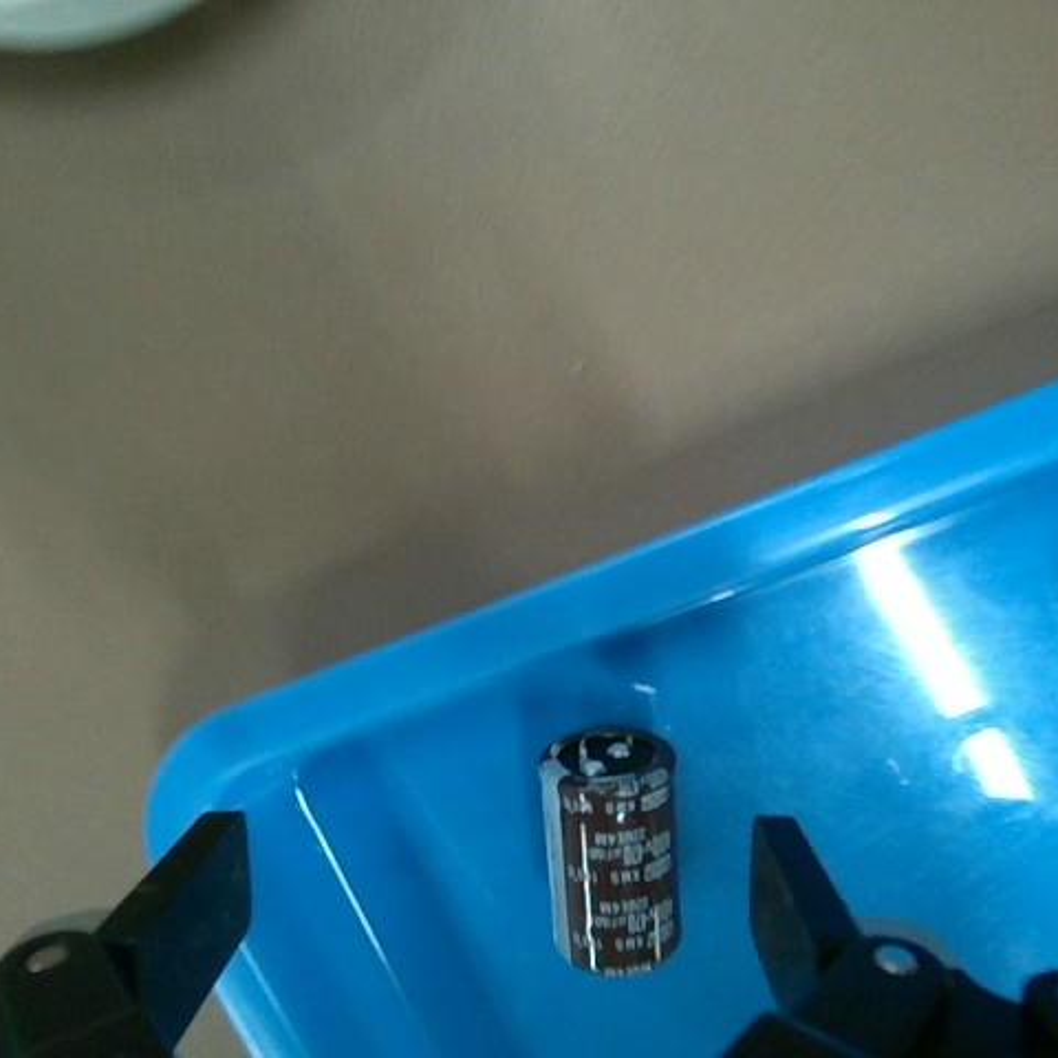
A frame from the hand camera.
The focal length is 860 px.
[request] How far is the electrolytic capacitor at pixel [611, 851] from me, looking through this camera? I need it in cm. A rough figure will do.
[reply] ~18cm
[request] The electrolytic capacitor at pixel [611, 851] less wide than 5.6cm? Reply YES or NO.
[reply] YES
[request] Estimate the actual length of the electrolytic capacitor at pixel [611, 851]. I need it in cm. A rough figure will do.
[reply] ~5cm
